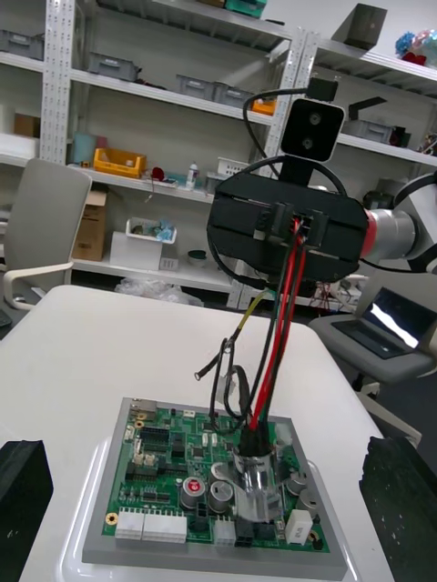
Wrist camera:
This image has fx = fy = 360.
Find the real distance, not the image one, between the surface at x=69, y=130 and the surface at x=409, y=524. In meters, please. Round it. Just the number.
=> 2.64
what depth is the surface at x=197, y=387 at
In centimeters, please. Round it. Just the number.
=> 66
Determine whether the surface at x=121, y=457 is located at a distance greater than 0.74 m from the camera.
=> no
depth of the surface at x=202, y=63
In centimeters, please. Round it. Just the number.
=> 242
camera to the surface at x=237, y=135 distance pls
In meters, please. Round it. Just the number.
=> 2.58
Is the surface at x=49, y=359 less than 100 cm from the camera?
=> yes
